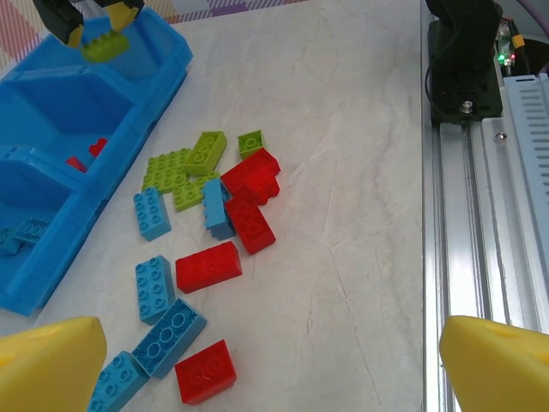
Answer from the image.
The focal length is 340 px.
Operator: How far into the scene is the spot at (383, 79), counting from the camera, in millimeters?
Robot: It's about 453 millimeters away.
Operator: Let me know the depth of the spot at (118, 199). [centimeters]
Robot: About 45.6 centimeters.
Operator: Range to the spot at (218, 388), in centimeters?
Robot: Around 27.2 centimeters.
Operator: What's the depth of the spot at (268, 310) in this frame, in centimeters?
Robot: The spot at (268, 310) sits about 31.4 centimeters away.
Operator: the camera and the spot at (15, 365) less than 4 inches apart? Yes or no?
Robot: yes
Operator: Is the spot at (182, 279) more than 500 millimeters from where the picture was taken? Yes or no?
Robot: no
